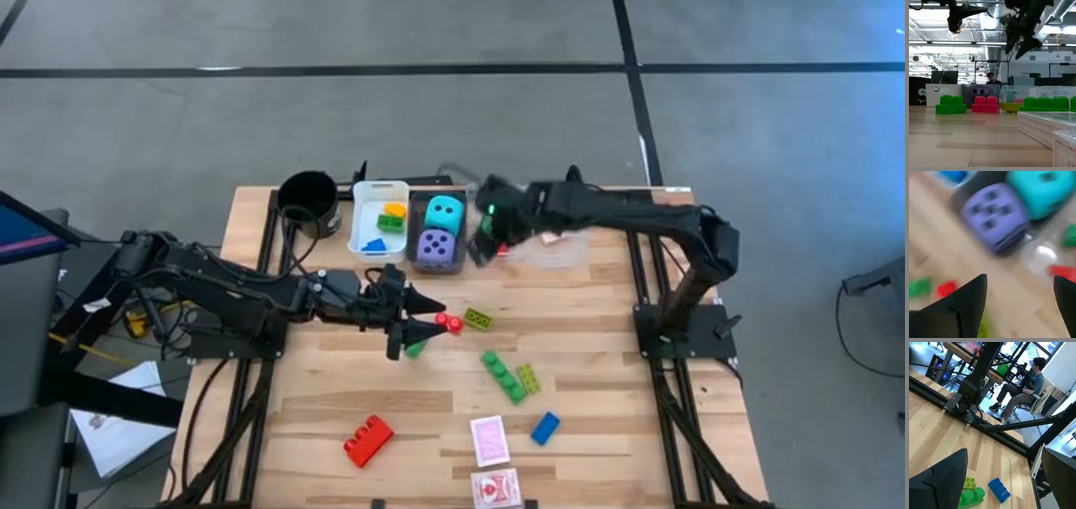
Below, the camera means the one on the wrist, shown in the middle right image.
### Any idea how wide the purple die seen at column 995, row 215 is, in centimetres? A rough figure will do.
Around 9 cm across.

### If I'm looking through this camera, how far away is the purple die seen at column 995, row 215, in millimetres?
Roughly 222 mm from the viewpoint.

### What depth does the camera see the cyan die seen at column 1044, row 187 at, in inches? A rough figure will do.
Its depth is about 8 in.

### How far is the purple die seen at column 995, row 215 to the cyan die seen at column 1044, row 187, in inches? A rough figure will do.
It comes to 3 in.

